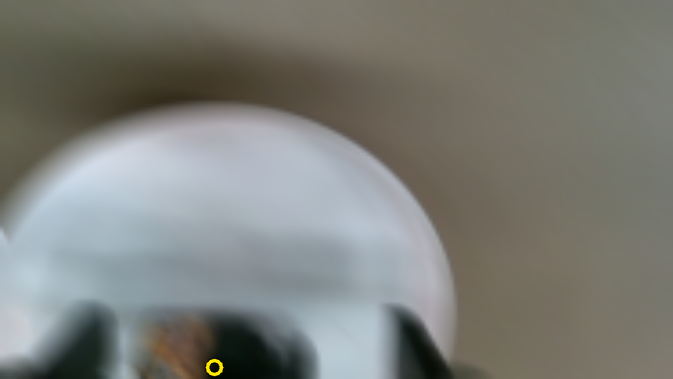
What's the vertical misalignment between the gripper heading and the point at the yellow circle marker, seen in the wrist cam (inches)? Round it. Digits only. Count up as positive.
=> -1
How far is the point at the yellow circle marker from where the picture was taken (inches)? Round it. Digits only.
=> 7
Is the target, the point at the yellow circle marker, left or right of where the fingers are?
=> left
